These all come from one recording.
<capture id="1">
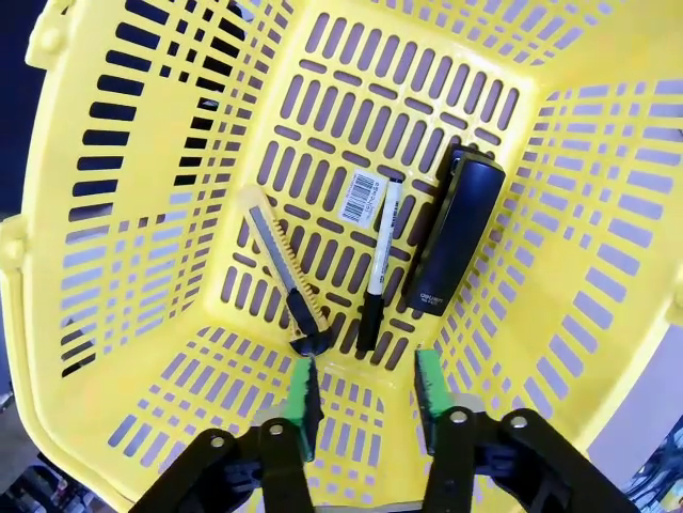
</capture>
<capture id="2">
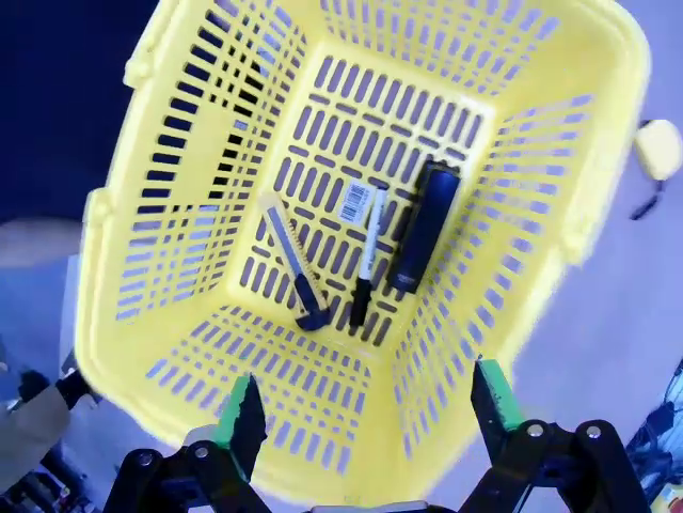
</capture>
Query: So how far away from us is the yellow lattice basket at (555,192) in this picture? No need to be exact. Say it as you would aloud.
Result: Nineteen centimetres.
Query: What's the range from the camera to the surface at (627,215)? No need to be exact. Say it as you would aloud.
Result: Thirty-three centimetres.
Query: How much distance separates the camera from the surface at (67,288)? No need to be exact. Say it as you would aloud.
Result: One hundred fifty-two centimetres.
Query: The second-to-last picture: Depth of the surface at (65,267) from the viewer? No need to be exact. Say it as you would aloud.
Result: Fifteen centimetres.
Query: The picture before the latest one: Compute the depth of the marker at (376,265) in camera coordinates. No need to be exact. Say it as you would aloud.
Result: Twenty-eight centimetres.
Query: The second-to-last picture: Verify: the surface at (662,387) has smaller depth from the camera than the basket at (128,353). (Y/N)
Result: N.
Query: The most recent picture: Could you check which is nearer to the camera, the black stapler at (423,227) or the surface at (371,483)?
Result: The surface at (371,483).
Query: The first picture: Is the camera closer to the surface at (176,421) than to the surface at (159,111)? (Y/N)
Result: N.
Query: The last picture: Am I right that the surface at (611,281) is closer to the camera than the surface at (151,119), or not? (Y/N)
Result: N.
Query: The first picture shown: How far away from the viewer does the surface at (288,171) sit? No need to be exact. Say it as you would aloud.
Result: Twenty-eight centimetres.
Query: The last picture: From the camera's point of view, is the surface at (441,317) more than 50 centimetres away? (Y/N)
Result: N.
